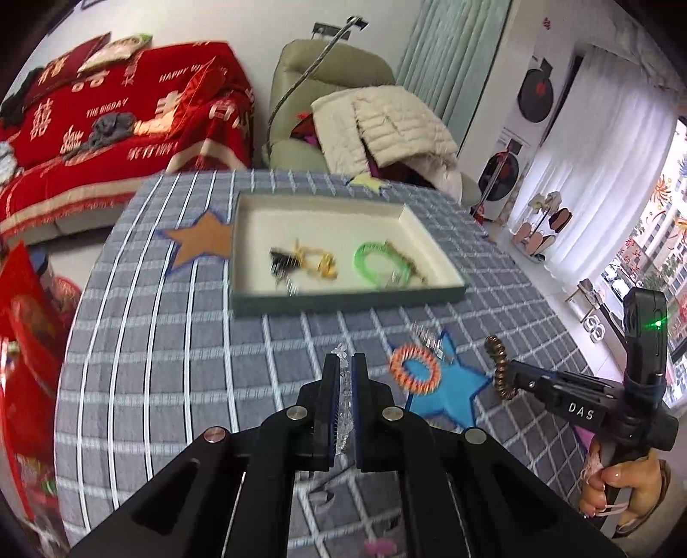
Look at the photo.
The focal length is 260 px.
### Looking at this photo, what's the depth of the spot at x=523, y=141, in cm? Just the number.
159.4

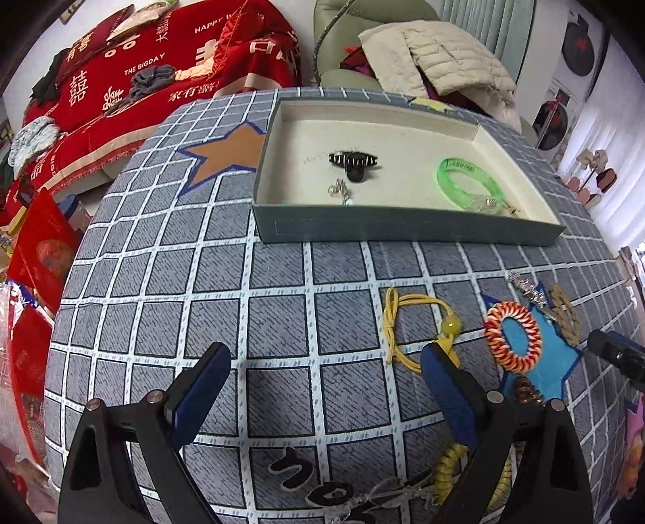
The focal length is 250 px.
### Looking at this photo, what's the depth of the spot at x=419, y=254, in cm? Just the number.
16.8

